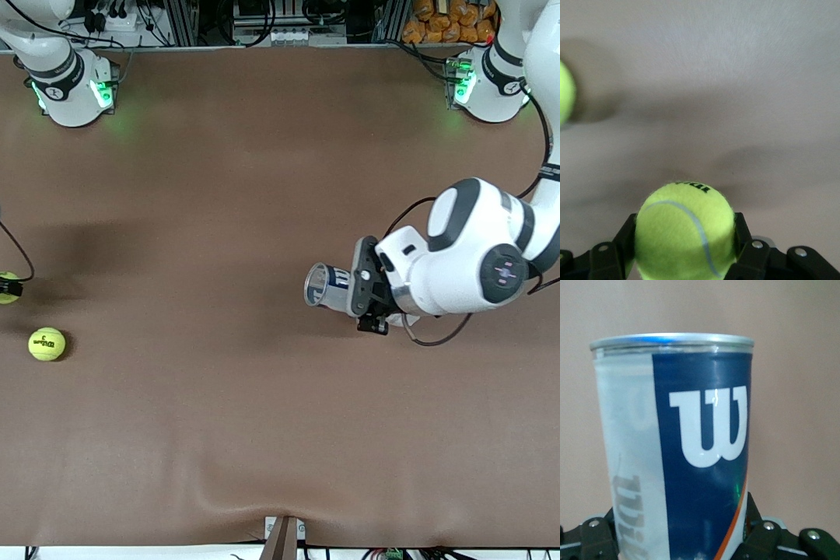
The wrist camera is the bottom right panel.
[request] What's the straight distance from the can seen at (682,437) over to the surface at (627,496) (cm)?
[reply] Around 3.6 cm.
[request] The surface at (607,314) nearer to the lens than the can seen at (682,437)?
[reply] No.
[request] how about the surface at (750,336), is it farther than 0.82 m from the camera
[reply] No.
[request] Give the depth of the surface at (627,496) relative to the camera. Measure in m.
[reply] 0.095 m, roughly.
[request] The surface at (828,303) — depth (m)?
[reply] Maybe 0.464 m.
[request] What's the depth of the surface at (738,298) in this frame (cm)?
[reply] The surface at (738,298) sits about 43.6 cm away.
